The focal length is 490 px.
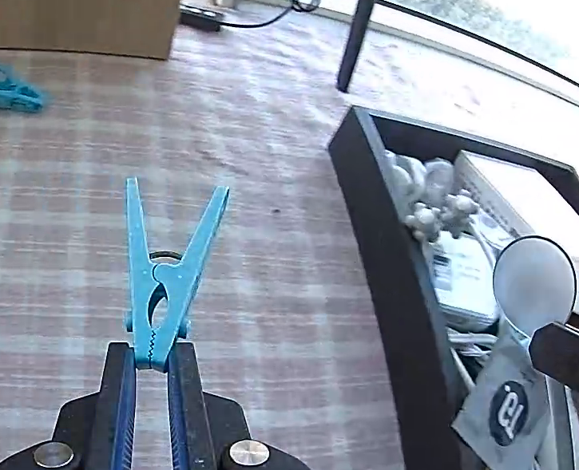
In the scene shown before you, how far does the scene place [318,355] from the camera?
28.5cm

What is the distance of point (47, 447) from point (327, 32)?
52.3 cm

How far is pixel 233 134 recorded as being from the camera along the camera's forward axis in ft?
1.18

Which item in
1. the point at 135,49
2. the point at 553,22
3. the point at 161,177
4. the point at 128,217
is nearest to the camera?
the point at 128,217

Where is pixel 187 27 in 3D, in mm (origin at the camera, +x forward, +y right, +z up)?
(422, -87, 194)

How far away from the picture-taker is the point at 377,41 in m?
0.55

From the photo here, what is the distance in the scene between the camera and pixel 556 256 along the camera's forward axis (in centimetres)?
16.9

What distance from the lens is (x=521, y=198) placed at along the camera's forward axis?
0.38 metres

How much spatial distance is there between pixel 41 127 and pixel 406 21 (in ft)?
1.59

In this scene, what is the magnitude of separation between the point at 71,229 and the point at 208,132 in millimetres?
132

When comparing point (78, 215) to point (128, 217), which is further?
point (78, 215)

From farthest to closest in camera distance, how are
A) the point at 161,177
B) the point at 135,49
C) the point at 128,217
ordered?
the point at 135,49, the point at 161,177, the point at 128,217

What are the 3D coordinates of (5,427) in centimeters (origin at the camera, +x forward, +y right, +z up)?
(19.0, -12.8, -9.3)

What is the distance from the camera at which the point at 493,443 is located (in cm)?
24.3

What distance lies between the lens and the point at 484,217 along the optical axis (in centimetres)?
38.1

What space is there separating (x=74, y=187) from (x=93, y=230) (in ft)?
0.11

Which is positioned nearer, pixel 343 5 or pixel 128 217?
pixel 128 217

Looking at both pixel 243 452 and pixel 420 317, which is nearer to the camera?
pixel 243 452

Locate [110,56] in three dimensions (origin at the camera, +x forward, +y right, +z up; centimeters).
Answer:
(36.0, -13.9, 14.6)

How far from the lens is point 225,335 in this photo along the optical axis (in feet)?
0.88

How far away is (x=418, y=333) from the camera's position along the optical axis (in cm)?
28.0

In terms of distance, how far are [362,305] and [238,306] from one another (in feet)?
0.28

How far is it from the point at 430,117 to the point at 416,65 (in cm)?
10.1
